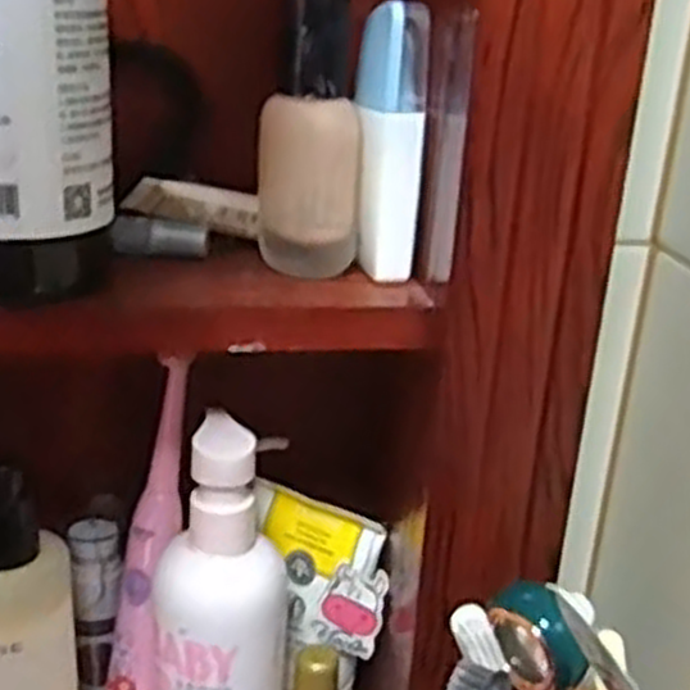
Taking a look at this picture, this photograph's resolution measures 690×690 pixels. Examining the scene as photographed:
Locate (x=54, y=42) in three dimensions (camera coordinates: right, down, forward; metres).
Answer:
(-0.093, -0.096, 0.337)

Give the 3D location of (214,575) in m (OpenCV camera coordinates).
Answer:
(-0.053, 0.093, 0.412)

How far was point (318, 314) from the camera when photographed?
15.24 inches

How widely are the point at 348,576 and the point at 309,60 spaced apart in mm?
232

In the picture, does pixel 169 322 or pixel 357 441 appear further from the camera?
pixel 357 441

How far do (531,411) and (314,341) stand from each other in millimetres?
87

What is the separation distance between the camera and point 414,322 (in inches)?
15.40

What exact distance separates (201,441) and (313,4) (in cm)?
16.9

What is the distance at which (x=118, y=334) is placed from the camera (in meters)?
0.38

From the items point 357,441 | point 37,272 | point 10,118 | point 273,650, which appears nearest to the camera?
point 10,118

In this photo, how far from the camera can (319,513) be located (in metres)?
0.49

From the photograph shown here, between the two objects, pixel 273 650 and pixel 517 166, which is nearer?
pixel 517 166

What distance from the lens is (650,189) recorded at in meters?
0.51

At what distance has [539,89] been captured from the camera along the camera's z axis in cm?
35.0

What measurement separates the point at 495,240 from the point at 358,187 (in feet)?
0.22

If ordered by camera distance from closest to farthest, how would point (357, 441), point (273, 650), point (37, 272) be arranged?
point (37, 272) < point (273, 650) < point (357, 441)

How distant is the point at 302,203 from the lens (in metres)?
0.40

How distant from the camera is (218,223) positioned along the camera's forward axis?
1.401 feet

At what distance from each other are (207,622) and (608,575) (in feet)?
0.84

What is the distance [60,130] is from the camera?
1.137ft

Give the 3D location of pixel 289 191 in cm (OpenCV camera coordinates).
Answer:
(-2.1, -5.9, 40.2)

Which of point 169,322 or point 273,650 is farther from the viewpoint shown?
point 273,650

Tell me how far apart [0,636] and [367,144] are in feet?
0.80
